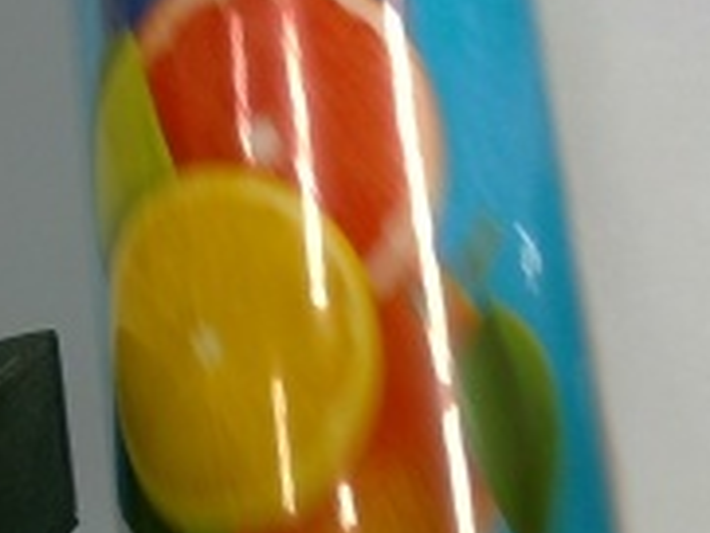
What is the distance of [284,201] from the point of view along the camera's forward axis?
0.11m

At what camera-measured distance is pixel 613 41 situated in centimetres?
31.4

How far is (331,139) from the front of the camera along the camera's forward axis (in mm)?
107

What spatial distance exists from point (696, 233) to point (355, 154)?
0.799ft

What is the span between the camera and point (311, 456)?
102mm

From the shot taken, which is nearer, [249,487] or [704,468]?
[249,487]

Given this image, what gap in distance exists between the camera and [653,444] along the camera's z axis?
0.29m

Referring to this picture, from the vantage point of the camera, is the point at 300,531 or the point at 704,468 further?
the point at 704,468

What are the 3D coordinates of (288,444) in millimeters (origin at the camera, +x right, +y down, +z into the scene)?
(-8, 22, 103)

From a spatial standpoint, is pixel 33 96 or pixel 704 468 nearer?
pixel 33 96

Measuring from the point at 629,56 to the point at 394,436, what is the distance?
9.96 inches

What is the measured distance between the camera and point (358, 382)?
4.06 inches

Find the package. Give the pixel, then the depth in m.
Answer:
(331,331), 0.104 m

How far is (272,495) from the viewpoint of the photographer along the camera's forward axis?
10.2 cm

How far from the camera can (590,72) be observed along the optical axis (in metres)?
0.31

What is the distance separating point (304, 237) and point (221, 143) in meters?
0.02

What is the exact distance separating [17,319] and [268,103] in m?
0.13

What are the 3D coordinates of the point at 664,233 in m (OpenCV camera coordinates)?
(0.113, -0.012, 0.309)
